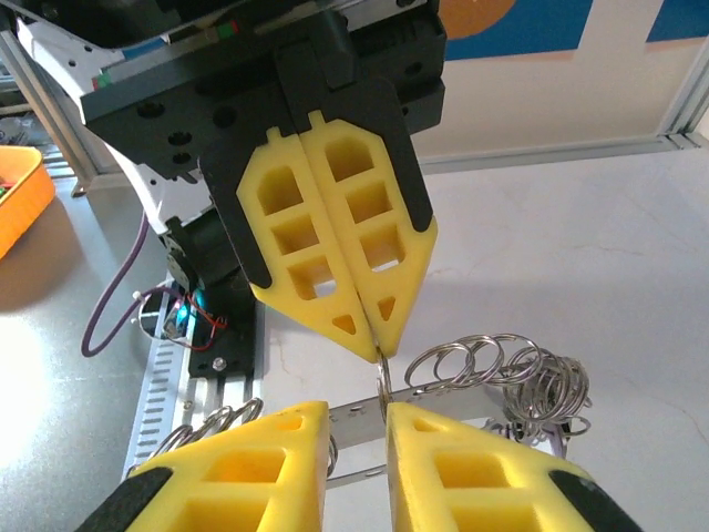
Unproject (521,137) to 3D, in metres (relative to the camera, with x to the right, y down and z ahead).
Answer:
(0.302, -0.228, 0.773)

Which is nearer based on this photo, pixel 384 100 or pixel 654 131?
pixel 384 100

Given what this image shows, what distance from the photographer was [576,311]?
498mm

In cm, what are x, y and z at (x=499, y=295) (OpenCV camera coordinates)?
(17.5, 3.5, 51.8)

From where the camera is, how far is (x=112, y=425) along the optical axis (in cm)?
43.2

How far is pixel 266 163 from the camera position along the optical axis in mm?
107

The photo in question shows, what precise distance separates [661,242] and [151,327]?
652 mm

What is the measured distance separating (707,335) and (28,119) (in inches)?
43.32

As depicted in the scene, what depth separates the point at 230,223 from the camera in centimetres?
10.9

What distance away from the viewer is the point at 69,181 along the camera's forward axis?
701 millimetres

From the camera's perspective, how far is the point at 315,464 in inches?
2.76

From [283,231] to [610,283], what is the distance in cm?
52.9

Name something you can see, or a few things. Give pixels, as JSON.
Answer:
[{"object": "flat metal strip", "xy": [357, 418]}]

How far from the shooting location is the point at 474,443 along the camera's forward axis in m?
0.072

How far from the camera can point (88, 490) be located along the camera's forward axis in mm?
392

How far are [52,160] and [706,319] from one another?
0.977m

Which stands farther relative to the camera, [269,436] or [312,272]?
[312,272]

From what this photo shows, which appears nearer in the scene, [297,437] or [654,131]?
[297,437]
